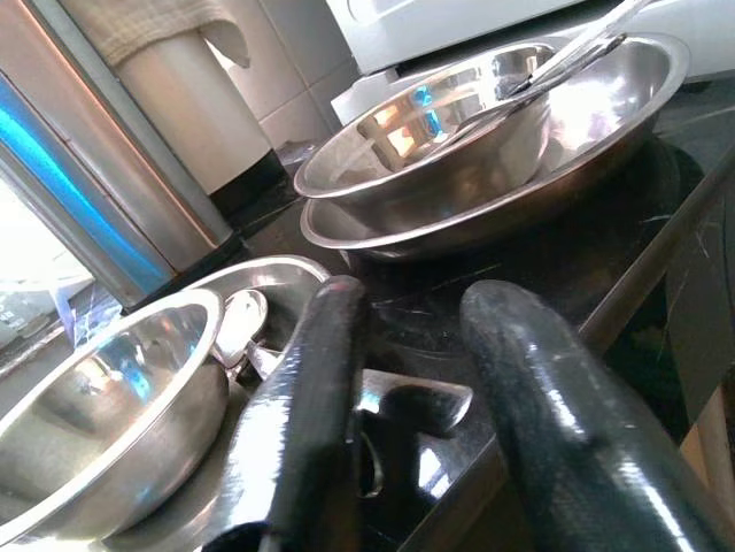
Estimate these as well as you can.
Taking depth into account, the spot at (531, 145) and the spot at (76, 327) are 43 cm apart.
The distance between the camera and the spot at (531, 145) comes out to 19 cm.
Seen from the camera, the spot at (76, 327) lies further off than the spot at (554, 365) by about 36 cm.
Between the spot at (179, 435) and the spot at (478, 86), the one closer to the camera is the spot at (179, 435).
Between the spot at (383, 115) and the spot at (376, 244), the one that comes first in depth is the spot at (376, 244).
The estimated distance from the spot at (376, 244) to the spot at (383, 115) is 12 cm.
